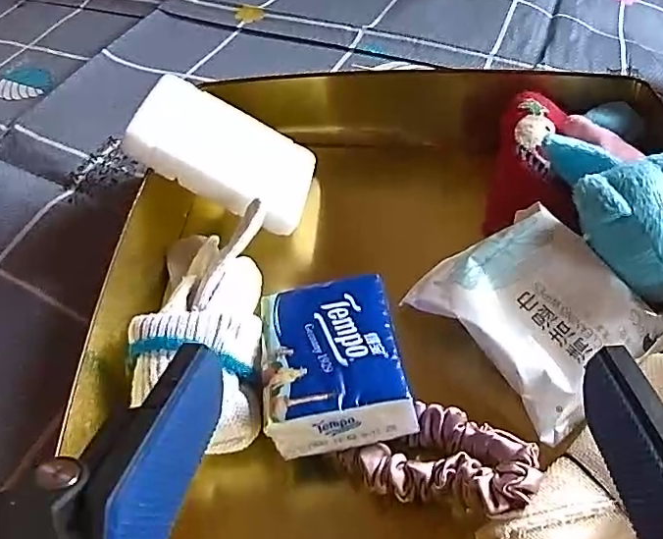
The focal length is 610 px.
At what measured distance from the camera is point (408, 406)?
20.5cm

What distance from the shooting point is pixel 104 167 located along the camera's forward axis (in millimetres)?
364

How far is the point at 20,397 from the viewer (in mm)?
258

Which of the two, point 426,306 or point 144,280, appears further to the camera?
point 144,280

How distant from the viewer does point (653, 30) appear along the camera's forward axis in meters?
0.459

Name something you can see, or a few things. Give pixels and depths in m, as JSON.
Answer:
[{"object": "blue tissue pack", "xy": [338, 364], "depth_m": 0.217}, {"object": "white block", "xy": [221, 153], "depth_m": 0.287}, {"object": "white wipes packet", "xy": [539, 325], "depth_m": 0.236}, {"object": "pink scrunchie", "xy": [451, 467], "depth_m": 0.206}, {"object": "gold tray", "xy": [387, 212], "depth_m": 0.322}, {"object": "blue plush", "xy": [647, 217], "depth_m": 0.220}]

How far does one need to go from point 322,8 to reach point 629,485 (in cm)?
47.8

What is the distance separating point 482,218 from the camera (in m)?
0.313

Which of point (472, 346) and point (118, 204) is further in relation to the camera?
point (118, 204)

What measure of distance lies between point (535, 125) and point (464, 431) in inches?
6.58

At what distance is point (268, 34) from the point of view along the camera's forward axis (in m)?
0.459

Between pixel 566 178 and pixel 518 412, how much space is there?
11.5 cm

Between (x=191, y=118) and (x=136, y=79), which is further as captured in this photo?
(x=136, y=79)

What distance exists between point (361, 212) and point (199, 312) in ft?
0.406

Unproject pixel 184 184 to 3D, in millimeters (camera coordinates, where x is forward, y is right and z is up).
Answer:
(282, -71, 39)

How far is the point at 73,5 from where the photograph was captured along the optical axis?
1.756ft

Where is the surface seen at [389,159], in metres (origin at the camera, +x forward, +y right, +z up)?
(0.349, 0.034, 0.064)

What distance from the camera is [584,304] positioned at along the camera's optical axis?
0.236 meters
